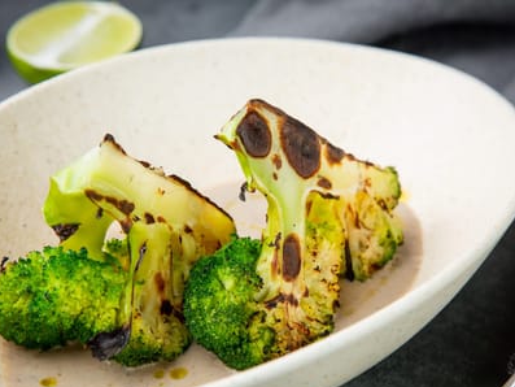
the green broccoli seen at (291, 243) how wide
Approx. 0.070 m
